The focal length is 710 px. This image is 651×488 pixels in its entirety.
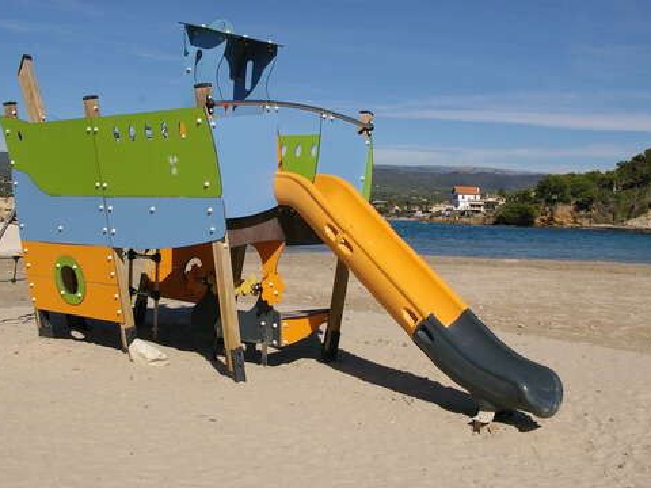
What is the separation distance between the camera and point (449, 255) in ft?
121

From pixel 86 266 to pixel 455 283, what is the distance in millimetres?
12298

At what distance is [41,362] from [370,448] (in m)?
4.44

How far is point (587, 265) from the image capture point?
2947cm

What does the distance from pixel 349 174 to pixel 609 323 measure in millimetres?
7097

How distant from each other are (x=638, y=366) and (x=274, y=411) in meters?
5.20

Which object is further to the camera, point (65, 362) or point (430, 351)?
point (65, 362)

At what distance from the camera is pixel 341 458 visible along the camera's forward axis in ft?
18.2

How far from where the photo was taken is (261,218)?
25.8 ft

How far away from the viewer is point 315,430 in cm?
621

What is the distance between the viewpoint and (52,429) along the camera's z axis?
19.5ft

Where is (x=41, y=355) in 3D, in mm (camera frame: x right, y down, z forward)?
(-3482, 1372, 8526)

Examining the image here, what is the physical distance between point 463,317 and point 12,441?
4050 millimetres

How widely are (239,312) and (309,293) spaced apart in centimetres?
798

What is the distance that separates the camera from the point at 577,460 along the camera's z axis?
5792mm

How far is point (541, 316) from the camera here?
45.3ft

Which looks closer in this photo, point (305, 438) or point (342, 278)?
point (305, 438)

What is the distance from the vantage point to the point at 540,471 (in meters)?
5.53

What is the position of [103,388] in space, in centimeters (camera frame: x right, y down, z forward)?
(-230, 150, 725)

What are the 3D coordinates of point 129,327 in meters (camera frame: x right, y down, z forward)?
(-2.39, 1.02, 8.52)

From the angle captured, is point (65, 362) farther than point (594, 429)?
Yes
